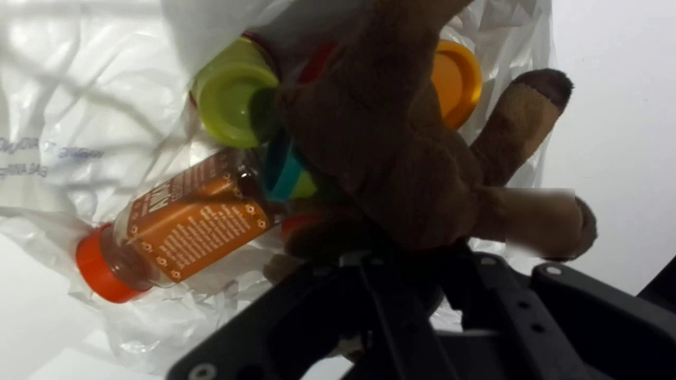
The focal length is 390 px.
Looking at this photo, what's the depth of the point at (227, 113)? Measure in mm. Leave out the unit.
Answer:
163
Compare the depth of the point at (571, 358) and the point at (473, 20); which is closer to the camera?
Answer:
point at (571, 358)
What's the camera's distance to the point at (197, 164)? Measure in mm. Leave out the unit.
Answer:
221
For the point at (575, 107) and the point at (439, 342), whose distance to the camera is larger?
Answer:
point at (575, 107)
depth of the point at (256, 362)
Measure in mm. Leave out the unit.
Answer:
85
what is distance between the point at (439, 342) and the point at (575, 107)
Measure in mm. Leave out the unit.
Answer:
286
